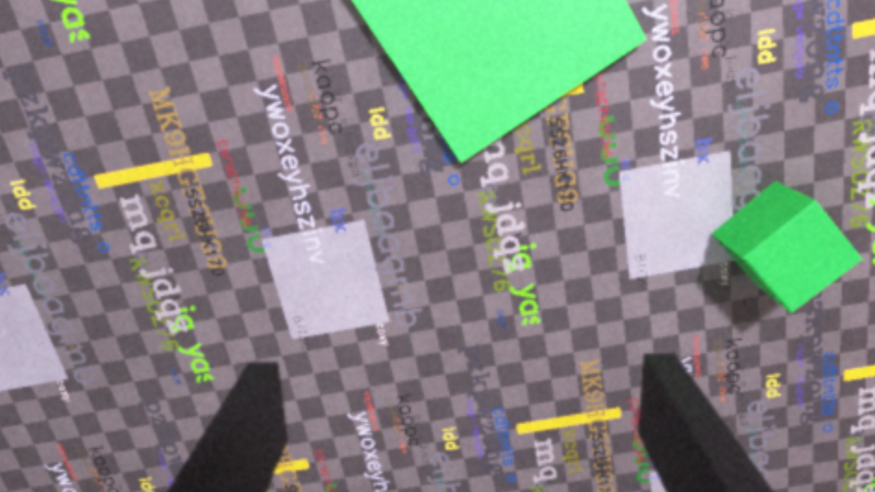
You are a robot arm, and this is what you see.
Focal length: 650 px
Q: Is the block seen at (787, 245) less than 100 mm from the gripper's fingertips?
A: no
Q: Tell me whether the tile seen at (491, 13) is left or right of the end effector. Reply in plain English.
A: Relative to my fingers, the tile seen at (491, 13) is on my right.
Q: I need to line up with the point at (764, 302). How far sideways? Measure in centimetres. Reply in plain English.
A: The lateral offset of the point at (764, 302) from the gripper fingertips is 15.9 cm to the right.
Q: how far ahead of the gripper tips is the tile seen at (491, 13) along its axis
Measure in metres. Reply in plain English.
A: The forward offset of the tile seen at (491, 13) from the gripper's fingertips along the gripper's pointing direction is 0.206 m.
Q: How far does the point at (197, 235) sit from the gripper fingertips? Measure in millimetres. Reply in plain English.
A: The point at (197, 235) is located 252 mm from the end effector's fingertips.
